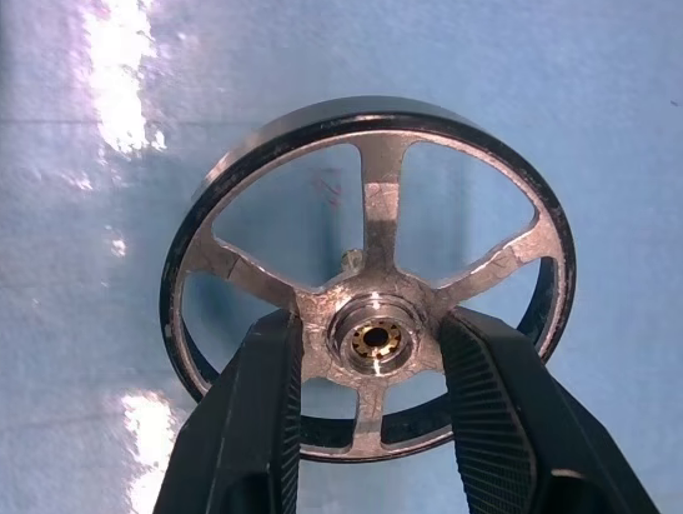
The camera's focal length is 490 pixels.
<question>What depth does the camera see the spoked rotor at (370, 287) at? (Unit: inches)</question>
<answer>3.7in or so.</answer>
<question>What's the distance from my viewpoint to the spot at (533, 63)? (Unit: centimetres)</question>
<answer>Approximately 17.4cm.</answer>
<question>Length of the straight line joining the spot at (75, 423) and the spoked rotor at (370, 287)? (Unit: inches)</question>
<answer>4.1in or so.</answer>
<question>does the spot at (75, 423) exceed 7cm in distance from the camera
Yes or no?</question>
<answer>Yes.</answer>
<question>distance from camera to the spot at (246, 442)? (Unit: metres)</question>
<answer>Looks like 0.062m.</answer>
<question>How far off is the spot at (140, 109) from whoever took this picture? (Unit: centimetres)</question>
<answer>Close to 13.1cm.</answer>
